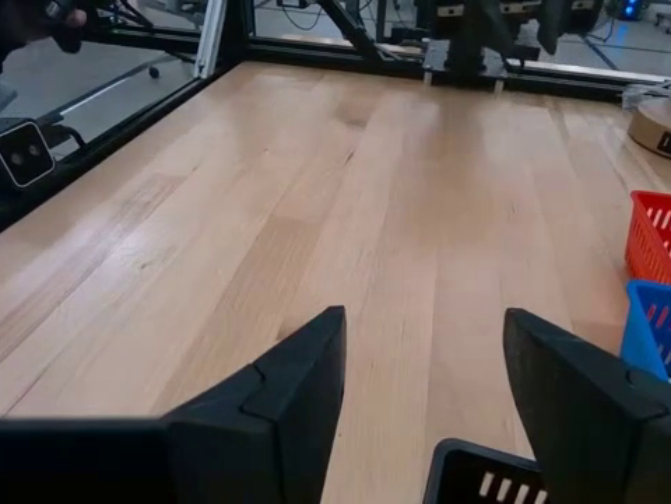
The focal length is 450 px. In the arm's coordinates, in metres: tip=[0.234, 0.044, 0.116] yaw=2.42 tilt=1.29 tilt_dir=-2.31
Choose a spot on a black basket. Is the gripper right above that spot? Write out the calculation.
Black basket: pixel (480, 475)
Going straight down, the gripper lands: below the picture
Gap right in the picture ≈ 0.030 m
Gap up in the picture ≈ 0.009 m
Picture right, in the arm's axes = (cos(yaw), sin(yaw)) = (cos(2.42), sin(2.42)) = (-0.751, 0.661)
Picture up, in the arm's axes = (-sin(yaw), cos(yaw)) = (-0.661, -0.751)
Move = gap right × picture right + gap up × picture up = 0.030 × (-0.751, 0.661) + 0.009 × (-0.661, -0.751) = (-0.028, 0.013) m
New position = tip + move = (0.234, 0.044) + (-0.028, 0.013) = (0.206, 0.057) m
Length of the move = √((-0.028)² + 0.013²) = 0.031 m
Lined up (within 0.02 m)? 0.031 ≥ 0.02, so no
